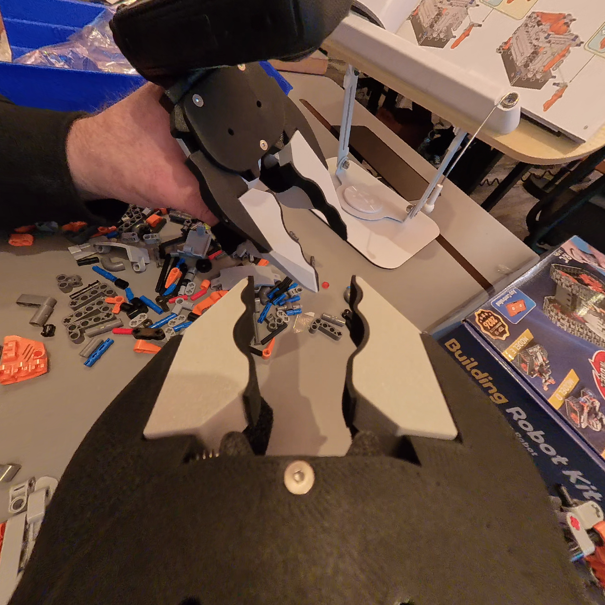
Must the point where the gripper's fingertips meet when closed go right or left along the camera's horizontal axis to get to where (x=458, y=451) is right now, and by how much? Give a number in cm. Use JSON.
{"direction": "right", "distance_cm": 3.5}

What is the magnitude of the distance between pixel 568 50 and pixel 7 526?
0.48 meters

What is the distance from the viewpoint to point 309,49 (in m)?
0.09

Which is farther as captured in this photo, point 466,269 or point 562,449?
point 466,269

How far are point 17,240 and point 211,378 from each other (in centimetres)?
28.8

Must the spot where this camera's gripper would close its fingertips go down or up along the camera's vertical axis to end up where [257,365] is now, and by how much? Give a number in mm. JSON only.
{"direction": "down", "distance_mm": 70}

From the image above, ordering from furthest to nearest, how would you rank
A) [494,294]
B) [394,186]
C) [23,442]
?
[394,186] > [494,294] > [23,442]

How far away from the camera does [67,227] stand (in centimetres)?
24.9

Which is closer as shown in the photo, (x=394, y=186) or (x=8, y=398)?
(x=8, y=398)

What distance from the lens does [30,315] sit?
0.20m

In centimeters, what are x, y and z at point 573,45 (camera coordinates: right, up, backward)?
(20.6, 19.5, -19.3)

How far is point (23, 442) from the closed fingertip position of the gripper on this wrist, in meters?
0.20

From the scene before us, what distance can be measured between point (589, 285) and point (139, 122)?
466mm

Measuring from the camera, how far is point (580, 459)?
0.596 ft

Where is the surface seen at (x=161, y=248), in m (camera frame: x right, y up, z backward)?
(-0.144, 0.056, -0.259)

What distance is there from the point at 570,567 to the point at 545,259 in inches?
14.85

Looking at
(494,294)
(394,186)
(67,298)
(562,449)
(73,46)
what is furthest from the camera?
(394,186)

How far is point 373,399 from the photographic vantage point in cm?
6.9

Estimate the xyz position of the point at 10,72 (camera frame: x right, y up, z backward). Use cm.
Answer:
(-24.3, 19.1, -21.1)

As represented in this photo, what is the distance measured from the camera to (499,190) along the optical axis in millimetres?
1608

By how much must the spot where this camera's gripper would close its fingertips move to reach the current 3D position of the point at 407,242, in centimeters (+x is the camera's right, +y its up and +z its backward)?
(14.9, 7.0, -20.8)

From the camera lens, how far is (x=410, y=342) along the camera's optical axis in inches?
3.46

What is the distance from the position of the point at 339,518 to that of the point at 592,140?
1.012 feet

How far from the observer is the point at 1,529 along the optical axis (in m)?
0.14

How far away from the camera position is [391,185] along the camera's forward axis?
1.471 feet

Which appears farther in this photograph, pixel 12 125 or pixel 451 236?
pixel 451 236

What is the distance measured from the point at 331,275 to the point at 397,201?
213 mm
